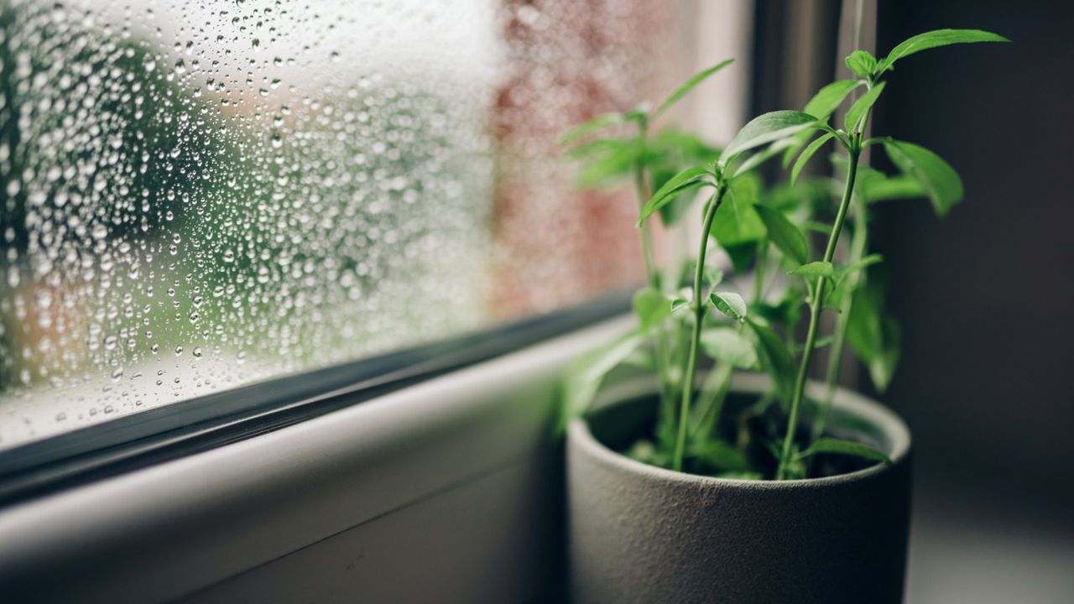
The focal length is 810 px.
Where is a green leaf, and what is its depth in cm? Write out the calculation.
Position in the image: (935, 43)
Endpoints: (877, 65), (1005, 38)
Size in the image = √((1005 - 877)² + (65 - 38)²) = 131 px
True size ≈ 3.2 cm
Depth = focal length · true size / size in the image = 810 · 3.2 / 131 = 19.8 cm
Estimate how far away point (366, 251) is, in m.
0.273
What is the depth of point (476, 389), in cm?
25.4
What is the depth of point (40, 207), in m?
0.191
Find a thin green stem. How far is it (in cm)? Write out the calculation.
Position in the image: (653, 279)
Endpoints: (638, 122), (668, 430)
Size in the image = √((668 - 638)² + (430 - 122)²) = 309 px
True size ≈ 10.3 cm
Depth = focal length · true size / size in the image = 810 · 10.3 / 309 = 27.0 cm
